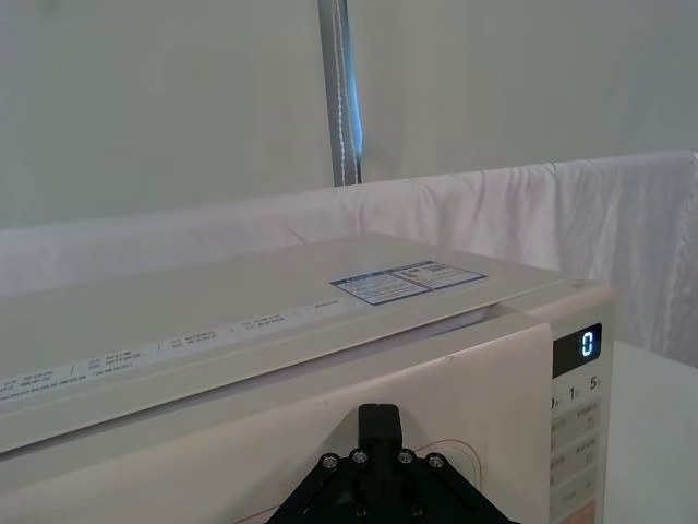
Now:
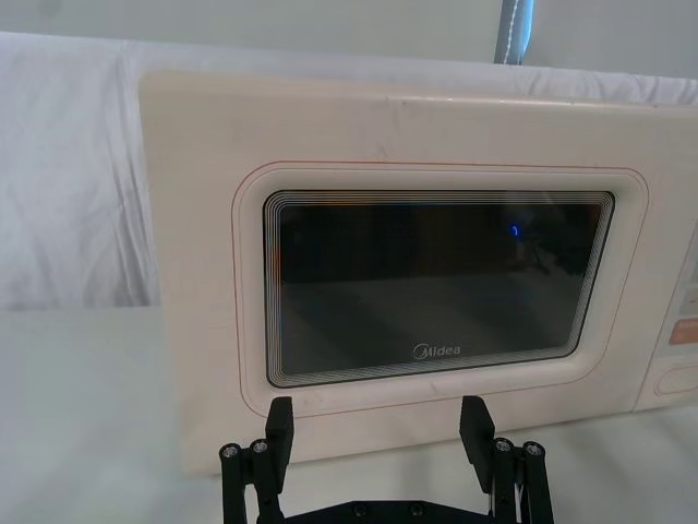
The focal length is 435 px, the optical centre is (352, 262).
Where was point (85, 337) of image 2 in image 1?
out of view
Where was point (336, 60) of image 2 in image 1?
[127, 222]
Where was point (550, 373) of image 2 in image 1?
out of view
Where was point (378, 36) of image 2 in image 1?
[200, 162]
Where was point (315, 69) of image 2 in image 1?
[101, 237]
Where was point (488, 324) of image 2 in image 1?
out of view
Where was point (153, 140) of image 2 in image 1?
out of view
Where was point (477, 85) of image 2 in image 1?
[301, 218]
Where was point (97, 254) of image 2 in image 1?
out of view
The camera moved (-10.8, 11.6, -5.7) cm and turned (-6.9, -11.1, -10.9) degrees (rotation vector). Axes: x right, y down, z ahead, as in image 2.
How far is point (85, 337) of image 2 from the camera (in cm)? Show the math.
In image 1: out of view, so can't triangulate
Depth by eye ≈ 44.7 cm
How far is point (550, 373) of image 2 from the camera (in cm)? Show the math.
In image 1: out of view, so can't triangulate
Depth by eye ≈ 31.9 cm
